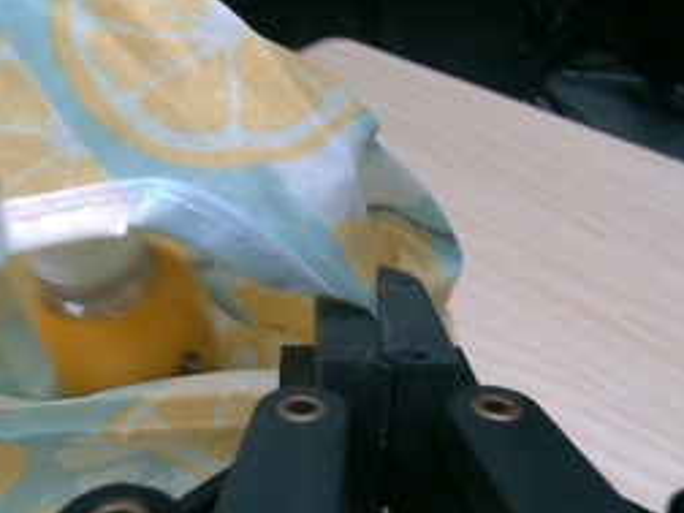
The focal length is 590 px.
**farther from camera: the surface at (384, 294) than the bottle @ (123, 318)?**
No

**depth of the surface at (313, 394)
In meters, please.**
0.074 meters

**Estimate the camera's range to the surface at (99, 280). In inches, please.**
6.3 inches

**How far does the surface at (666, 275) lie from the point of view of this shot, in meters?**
0.365 meters

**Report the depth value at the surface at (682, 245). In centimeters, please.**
38.4 centimeters

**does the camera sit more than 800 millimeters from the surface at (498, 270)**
No

